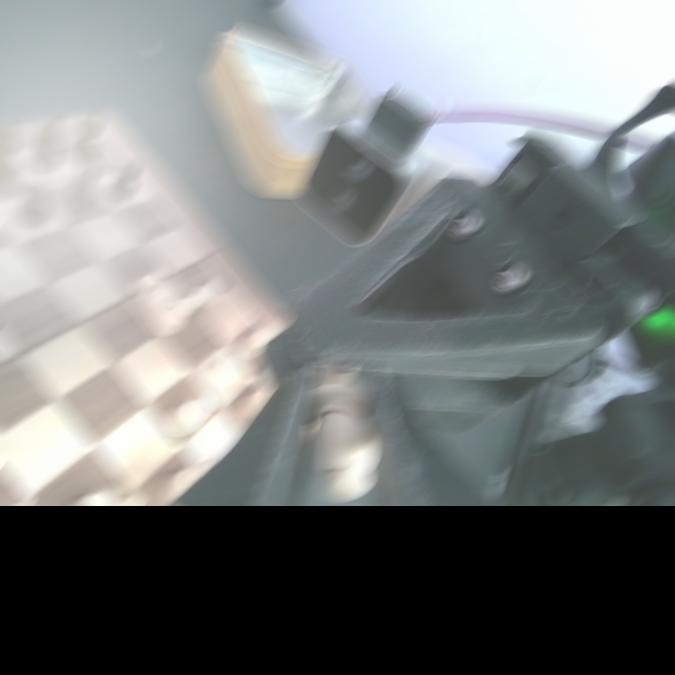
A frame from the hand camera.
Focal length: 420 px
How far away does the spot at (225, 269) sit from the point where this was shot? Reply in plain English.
Seen from the camera, the spot at (225, 269) lies at a depth of 303 mm.

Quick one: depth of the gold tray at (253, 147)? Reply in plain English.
From where the picture was taken, the gold tray at (253, 147) is about 401 mm away.

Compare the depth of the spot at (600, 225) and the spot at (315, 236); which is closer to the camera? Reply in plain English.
Weighing the spot at (600, 225) against the spot at (315, 236) for camera distance, the nearer is the spot at (600, 225).

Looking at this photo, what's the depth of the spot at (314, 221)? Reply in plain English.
From the lens, the spot at (314, 221) is about 434 mm away.

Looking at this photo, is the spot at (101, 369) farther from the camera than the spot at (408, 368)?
yep

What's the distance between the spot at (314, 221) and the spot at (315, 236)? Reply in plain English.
The distance from the spot at (314, 221) to the spot at (315, 236) is 20 mm.

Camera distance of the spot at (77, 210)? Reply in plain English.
The distance from the camera to the spot at (77, 210) comes out to 261 mm.

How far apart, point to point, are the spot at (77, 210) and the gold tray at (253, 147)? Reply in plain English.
Measured in 3D, the distance from the spot at (77, 210) to the gold tray at (253, 147) is 180 mm.

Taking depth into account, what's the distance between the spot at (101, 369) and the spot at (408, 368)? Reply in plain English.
A string stretched from the spot at (101, 369) to the spot at (408, 368) would measure 192 mm.

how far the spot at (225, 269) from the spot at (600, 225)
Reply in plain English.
The estimated distance from the spot at (600, 225) to the spot at (225, 269) is 246 mm.

